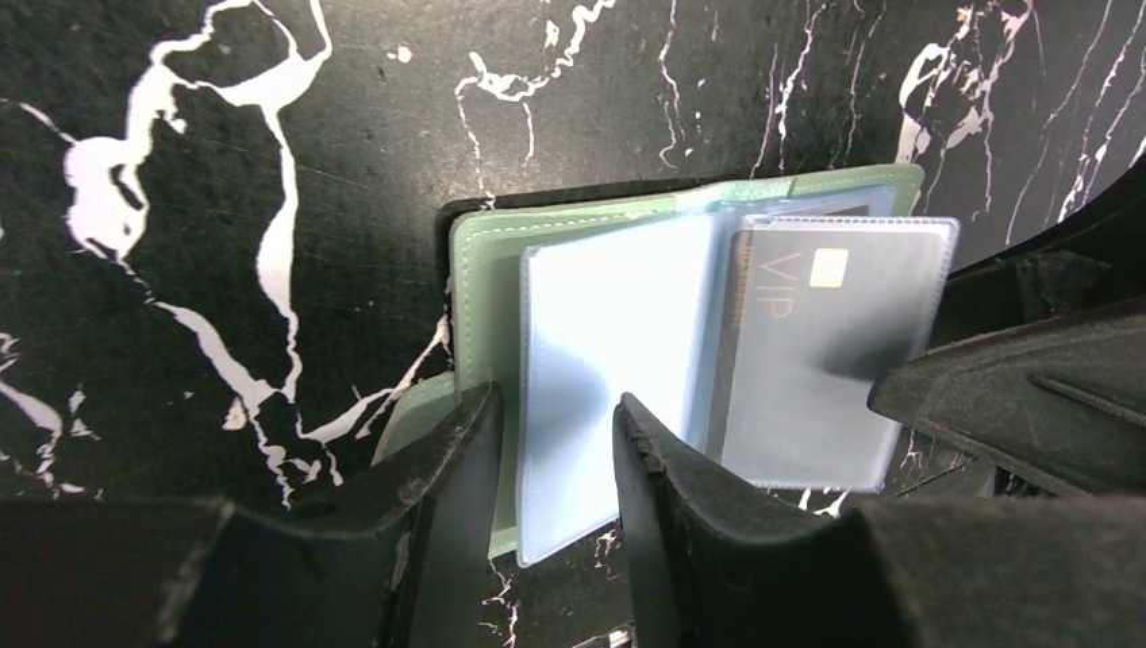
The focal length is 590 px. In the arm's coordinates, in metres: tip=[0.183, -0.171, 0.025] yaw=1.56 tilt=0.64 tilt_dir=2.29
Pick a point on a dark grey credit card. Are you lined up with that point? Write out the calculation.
Dark grey credit card: pixel (826, 351)
Going straight down, the gripper lands at: (553, 399)
Gap right in the picture ≈ 0.081 m
Gap up in the picture ≈ 0.001 m
Picture right, in the arm's axes = (cos(yaw), sin(yaw)) = (cos(1.56), sin(1.56)) = (0.011, 1.000)
Picture up, in the arm's axes = (-sin(yaw), cos(yaw)) = (-1.000, 0.011)
Move = gap right × picture right + gap up × picture up = 0.081 × (0.011, 1.000) + 0.001 × (-1.000, 0.011) = (0.000, 0.081) m
Target = tip + move = (0.183, -0.171) + (0.000, 0.081) = (0.183, -0.090) m
Length of the move = √(0.000² + 0.081²) = 0.081 m
Lined up (within 0.02 m)? 0.081 ≥ 0.02, so no
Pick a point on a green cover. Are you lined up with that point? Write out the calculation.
Green cover: pixel (477, 326)
Going straight down, the gripper lands at: (553, 399)
Gap right in the picture ≈ -0.016 m
Gap up in the picture ≈ 0.022 m
Picture right, in the arm's axes = (cos(yaw), sin(yaw)) = (cos(1.56), sin(1.56)) = (0.011, 1.000)
Picture up, in the arm's axes = (-sin(yaw), cos(yaw)) = (-1.000, 0.011)
Move = gap right × picture right + gap up × picture up = -0.016 × (0.011, 1.000) + 0.022 × (-1.000, 0.011) = (-0.022, -0.016) m
Target = tip + move = (0.183, -0.171) + (-0.022, -0.016) = (0.161, -0.187) m
Length of the move = √((-0.022)² + (-0.016)²) = 0.027 m
Lined up (within 0.02 m)? 0.027 ≥ 0.02, so no
